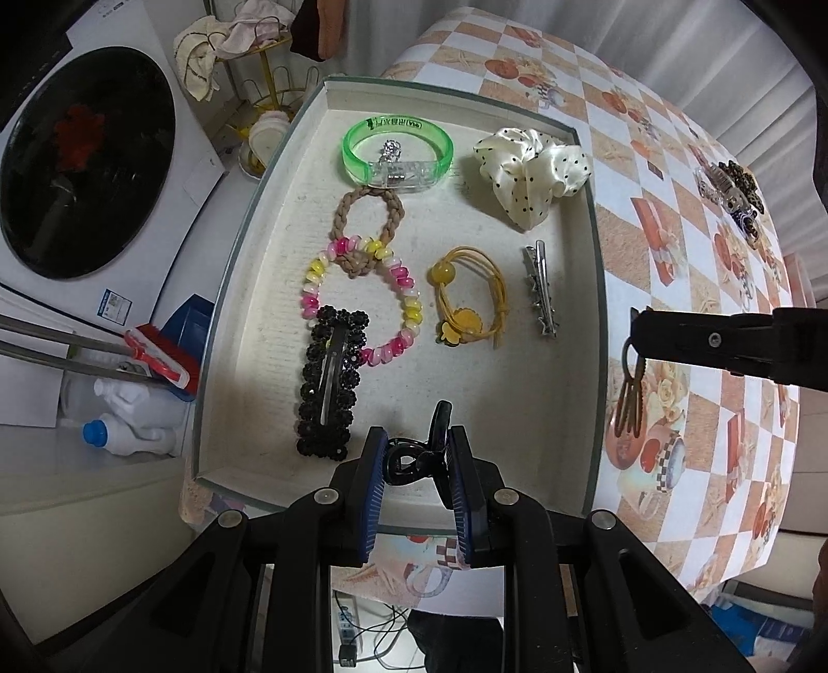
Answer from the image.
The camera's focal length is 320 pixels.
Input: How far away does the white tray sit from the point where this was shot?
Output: ~0.183 m
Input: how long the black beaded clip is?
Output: ~0.080 m
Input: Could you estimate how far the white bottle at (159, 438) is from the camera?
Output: ~0.585 m
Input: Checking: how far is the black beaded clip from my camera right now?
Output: ~0.163 m
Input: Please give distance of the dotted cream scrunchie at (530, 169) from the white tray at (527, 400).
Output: ~0.141 m
